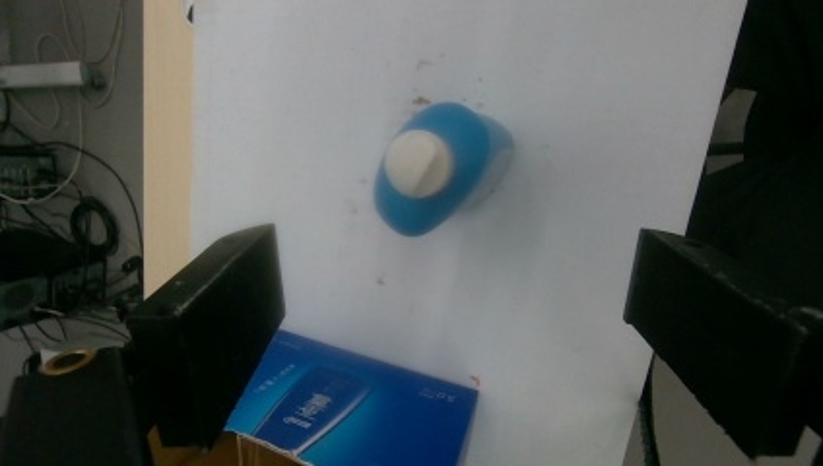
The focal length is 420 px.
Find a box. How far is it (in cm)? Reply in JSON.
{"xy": [334, 408], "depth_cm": 35.8}
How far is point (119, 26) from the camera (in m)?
1.31
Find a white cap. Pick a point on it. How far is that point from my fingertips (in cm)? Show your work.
Where the fingertips would meet: at (447, 261), depth ≈ 11.4 cm
White cap: at (418, 154), depth ≈ 19.9 cm
Forward = object depth − fingertip depth = 19.9 − 11.4 = 8.5 cm
Right of the fingertips ≈ -0.7 cm
Down from the fingertips ≈ -4.5 cm
Total distance = √(forward² + right² + down²) = √(8.5² + (-0.7)² + (-4.5)²) = 9.6 cm
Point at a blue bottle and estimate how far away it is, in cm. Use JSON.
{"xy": [443, 164], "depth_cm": 20.2}
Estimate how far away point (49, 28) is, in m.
1.40
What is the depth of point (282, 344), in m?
0.45
